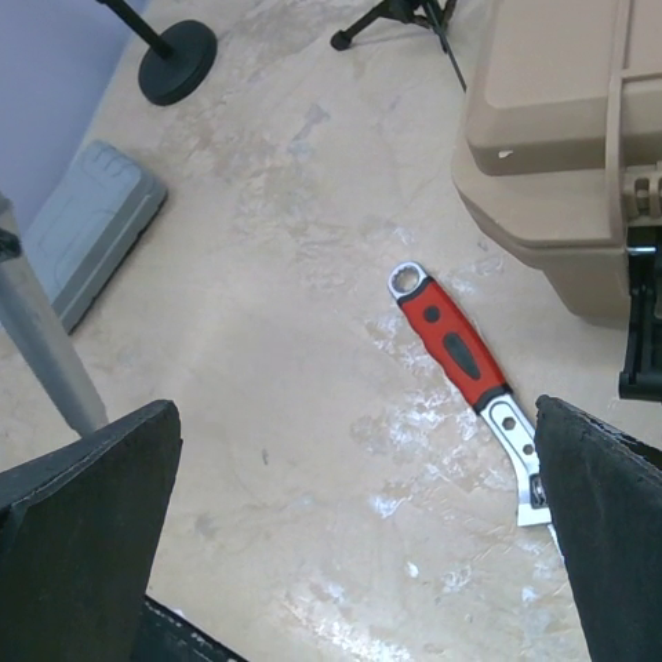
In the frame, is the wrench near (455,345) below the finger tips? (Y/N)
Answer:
N
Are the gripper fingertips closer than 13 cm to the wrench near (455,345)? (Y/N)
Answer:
N
